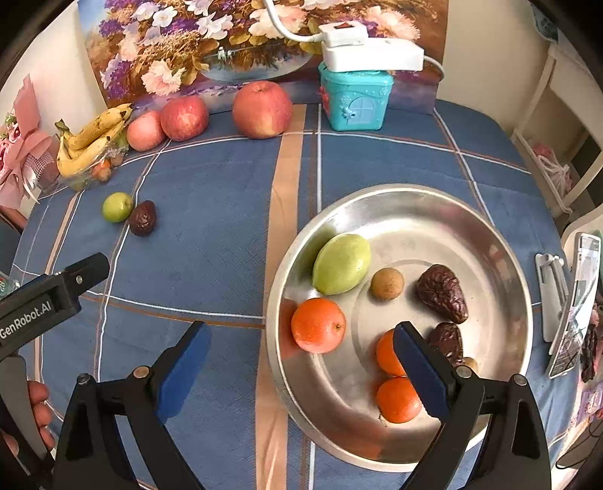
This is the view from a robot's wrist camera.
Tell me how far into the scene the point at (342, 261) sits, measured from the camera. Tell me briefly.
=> The estimated depth of the point at (342, 261) from the camera is 0.157 m.
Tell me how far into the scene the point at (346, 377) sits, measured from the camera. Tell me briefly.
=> The estimated depth of the point at (346, 377) from the camera is 0.153 m.
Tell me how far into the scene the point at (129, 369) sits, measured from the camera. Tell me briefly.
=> The estimated depth of the point at (129, 369) from the camera is 0.160 m.
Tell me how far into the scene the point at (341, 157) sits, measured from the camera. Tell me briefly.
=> The estimated depth of the point at (341, 157) from the camera is 0.230 m.
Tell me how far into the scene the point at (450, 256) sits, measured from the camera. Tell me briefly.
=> The estimated depth of the point at (450, 256) from the camera is 0.181 m.
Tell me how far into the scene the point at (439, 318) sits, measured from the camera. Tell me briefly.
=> The estimated depth of the point at (439, 318) from the camera is 0.163 m.
